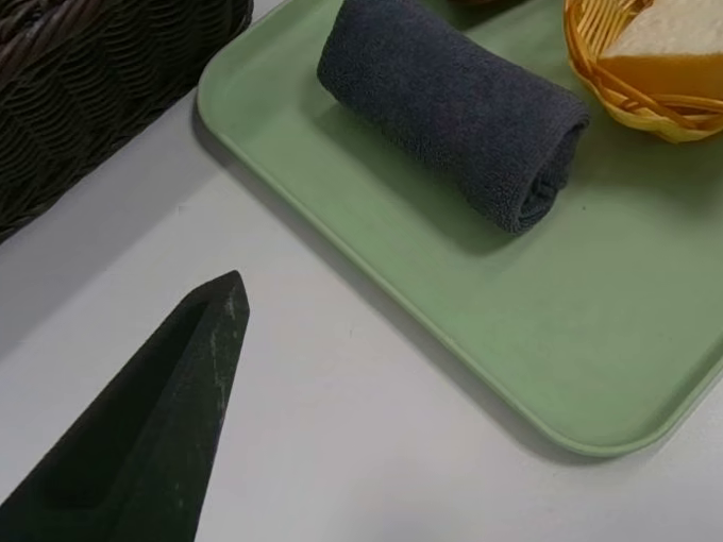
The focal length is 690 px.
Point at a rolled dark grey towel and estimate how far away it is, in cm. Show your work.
Location: (452, 104)
Edges: (328, 37), (566, 178)
Size in pixels = sqrt((566 - 328)**2 + (178 - 37)**2) = 277 px
Physical size ~ 11.7 cm
Distance = focal length * physical size / size in pixels = 690 * 11.7 / 277 = 29.1 cm
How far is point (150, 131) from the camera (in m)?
0.33
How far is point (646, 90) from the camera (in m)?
0.27
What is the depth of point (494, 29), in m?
0.34
